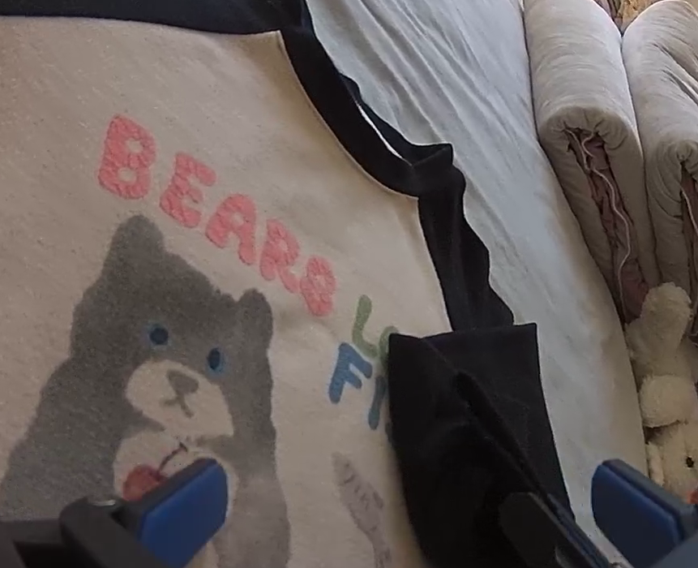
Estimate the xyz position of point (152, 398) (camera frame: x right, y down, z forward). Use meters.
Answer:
(-0.053, 0.030, 0.155)

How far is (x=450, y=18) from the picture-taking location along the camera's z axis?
0.574 meters

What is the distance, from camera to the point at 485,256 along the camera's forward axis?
1.298 ft

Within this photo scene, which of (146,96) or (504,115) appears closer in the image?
(146,96)

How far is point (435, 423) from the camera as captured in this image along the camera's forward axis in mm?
246

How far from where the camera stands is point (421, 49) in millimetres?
450

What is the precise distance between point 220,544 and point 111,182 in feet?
0.348

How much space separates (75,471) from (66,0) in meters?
0.138

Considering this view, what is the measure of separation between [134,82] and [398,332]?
162 millimetres

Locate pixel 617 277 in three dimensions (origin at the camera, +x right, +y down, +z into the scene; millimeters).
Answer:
(409, -14, 865)

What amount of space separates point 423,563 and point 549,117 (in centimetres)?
64.2

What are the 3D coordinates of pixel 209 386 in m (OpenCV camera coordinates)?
(-0.041, 0.030, 0.174)

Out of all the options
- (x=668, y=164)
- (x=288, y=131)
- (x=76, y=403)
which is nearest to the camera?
(x=76, y=403)

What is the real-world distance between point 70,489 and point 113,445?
0.018 m

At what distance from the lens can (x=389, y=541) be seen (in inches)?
8.70

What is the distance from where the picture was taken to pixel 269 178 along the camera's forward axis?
23.0cm

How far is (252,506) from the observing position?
0.171m

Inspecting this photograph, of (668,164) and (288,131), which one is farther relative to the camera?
(668,164)

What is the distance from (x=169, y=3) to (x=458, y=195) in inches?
8.42

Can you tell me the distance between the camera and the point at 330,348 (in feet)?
0.758

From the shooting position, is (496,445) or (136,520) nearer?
(136,520)

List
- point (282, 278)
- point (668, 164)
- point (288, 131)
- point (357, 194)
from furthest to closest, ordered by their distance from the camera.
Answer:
point (668, 164), point (357, 194), point (288, 131), point (282, 278)

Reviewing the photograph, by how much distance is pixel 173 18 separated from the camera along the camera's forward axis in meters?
0.205
